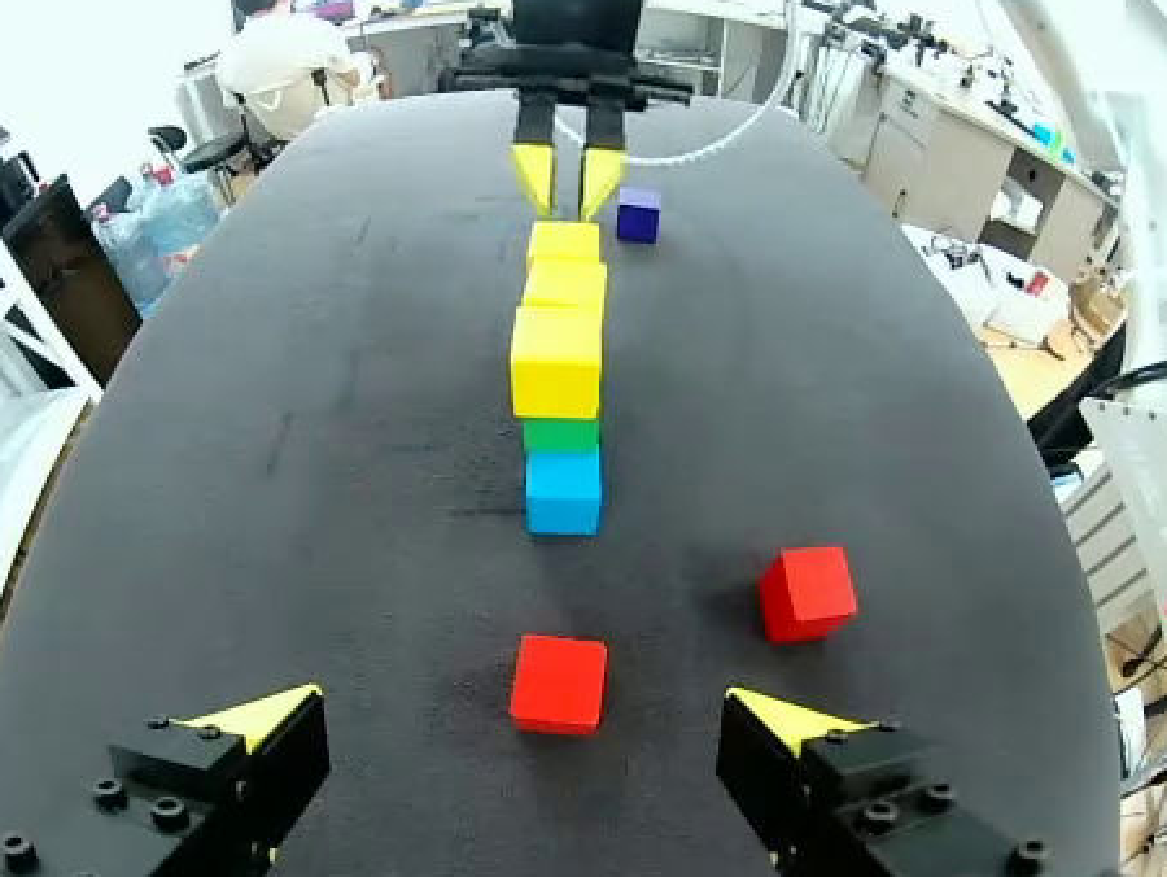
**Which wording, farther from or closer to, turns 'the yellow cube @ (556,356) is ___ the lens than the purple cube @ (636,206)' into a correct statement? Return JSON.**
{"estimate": "closer to"}

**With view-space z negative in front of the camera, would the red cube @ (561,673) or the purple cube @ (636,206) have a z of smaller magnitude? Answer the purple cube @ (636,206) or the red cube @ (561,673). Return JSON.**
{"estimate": "the red cube"}

